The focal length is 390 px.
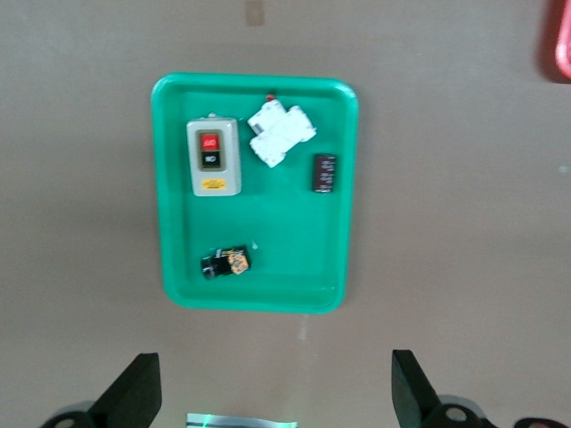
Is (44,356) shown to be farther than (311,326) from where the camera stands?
Yes

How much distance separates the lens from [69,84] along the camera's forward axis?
0.534 m

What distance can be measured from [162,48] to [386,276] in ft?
1.465

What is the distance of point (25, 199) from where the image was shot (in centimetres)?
58.8

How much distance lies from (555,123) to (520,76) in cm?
8.2

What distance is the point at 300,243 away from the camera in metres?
0.579

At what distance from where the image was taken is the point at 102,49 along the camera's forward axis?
0.518 m

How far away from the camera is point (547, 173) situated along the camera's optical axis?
526 millimetres

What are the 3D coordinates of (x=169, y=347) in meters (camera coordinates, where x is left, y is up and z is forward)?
(0.189, -0.219, 0.651)

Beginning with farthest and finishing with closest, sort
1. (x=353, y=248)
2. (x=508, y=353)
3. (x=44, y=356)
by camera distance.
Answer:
(x=44, y=356) > (x=508, y=353) > (x=353, y=248)

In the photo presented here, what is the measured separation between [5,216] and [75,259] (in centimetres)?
11.7

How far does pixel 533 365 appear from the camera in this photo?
61.9 centimetres

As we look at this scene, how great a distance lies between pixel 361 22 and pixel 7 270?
63.9cm

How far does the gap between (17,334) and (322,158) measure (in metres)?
0.578

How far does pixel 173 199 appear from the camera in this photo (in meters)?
0.554

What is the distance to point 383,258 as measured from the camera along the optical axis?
57.9 cm

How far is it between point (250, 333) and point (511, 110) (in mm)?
502

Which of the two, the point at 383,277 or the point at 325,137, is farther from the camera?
the point at 383,277

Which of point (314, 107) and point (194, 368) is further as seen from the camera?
point (194, 368)

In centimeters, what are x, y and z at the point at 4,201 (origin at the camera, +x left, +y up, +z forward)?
(41.3, 1.8, 59.2)

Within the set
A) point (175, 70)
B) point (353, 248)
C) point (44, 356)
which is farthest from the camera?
point (44, 356)

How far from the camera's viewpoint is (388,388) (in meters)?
0.649

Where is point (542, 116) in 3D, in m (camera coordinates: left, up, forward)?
(-0.343, 0.130, 0.504)
